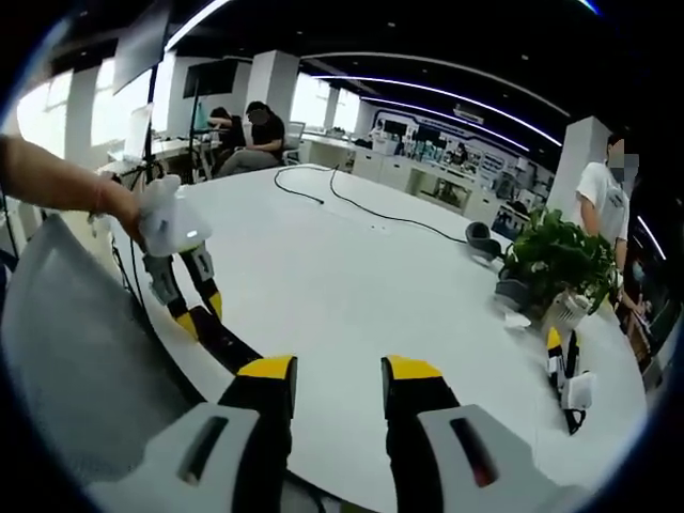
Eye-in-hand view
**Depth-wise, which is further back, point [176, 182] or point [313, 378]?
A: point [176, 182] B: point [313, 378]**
B

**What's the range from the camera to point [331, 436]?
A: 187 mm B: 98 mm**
A

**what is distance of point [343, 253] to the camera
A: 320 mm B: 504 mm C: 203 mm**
B

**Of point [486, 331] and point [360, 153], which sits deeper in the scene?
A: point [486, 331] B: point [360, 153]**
B

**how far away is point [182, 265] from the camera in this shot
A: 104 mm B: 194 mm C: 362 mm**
C

